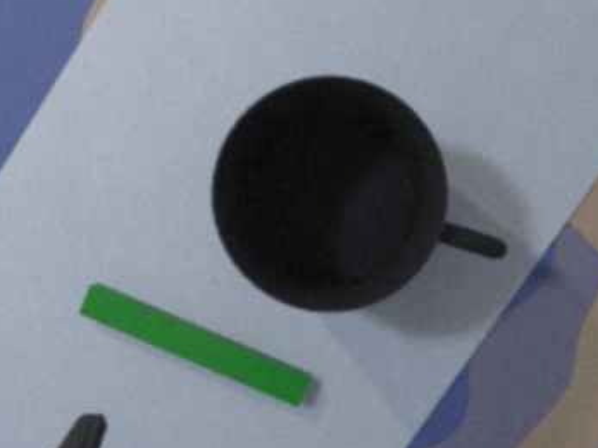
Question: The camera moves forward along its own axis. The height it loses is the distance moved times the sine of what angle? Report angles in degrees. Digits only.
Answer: 86

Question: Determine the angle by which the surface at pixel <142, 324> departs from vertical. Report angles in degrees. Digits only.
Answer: 90

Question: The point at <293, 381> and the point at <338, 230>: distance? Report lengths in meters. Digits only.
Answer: 0.090

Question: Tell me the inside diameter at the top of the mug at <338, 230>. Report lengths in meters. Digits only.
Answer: 0.097

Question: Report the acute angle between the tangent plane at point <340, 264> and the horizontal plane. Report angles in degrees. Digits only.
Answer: 0

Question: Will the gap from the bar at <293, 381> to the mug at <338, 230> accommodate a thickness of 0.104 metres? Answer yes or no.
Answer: No

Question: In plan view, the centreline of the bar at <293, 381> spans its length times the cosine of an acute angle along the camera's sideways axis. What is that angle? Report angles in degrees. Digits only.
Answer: 23

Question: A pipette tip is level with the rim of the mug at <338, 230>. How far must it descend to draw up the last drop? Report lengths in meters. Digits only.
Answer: 0.086

